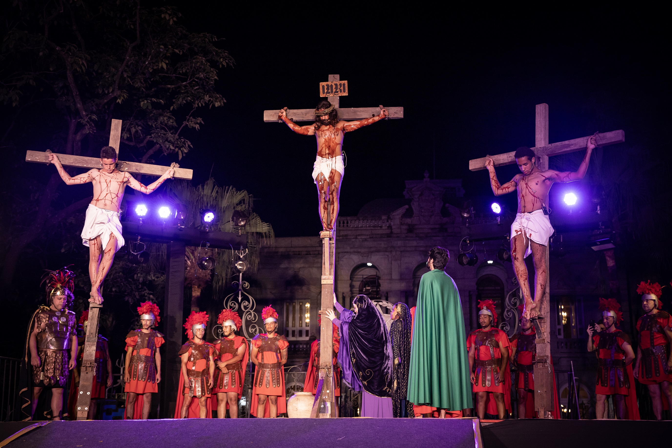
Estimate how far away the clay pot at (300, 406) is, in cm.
639.8
